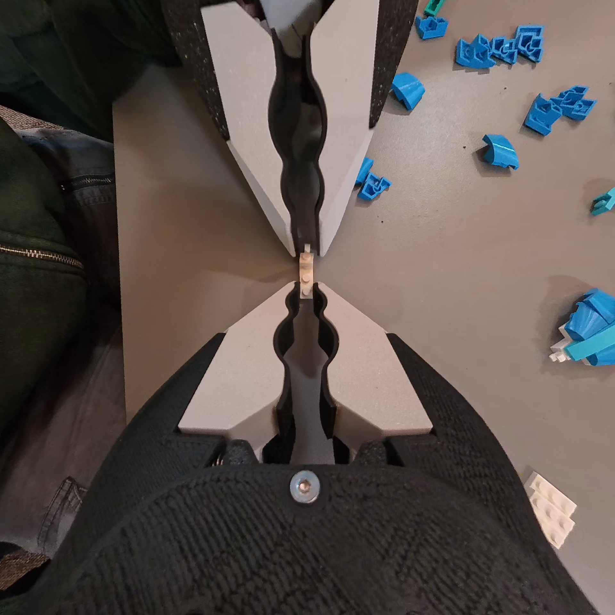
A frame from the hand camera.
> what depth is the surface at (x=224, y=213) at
16.2 cm
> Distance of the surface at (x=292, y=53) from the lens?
12.1 cm
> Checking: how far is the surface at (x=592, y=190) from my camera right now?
16.1 cm
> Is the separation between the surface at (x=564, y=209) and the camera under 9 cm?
no
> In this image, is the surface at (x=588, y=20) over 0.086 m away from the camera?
yes
